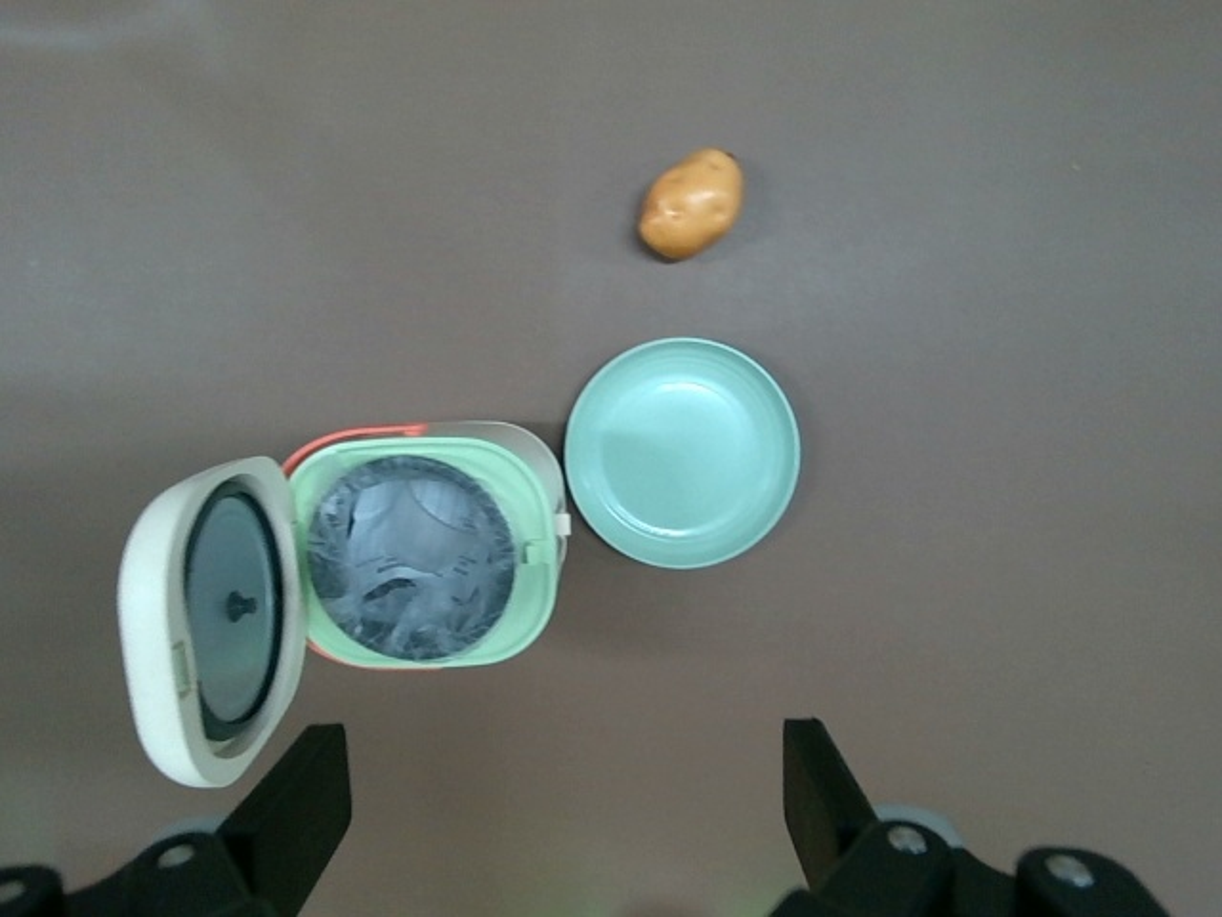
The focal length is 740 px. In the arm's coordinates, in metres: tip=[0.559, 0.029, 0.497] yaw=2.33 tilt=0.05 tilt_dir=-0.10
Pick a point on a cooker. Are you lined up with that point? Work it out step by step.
Cooker: at (411, 554)
Where the gripper would land: (634, 427)
Offset right in the picture ≈ -0.141 m
Offset up in the picture ≈ -0.059 m
Picture right, in the arm's axes = (cos(yaw), sin(yaw)) = (cos(2.33), sin(2.33)) = (-0.688, 0.725)
Picture up, in the arm's axes = (-sin(yaw), cos(yaw)) = (-0.725, -0.688)
Move = offset right · picture right + offset up · picture up = -0.141 · (-0.688, 0.725) + (-0.059) · (-0.725, -0.688) = (0.140, -0.062) m
New position = tip + move = (0.559, 0.029) + (0.140, -0.062) = (0.699, -0.033) m
Length of the move = √(0.140² + (-0.062)²) = 0.153 m
Lined up (within 0.02 m)? 0.153 ≥ 0.02, so no
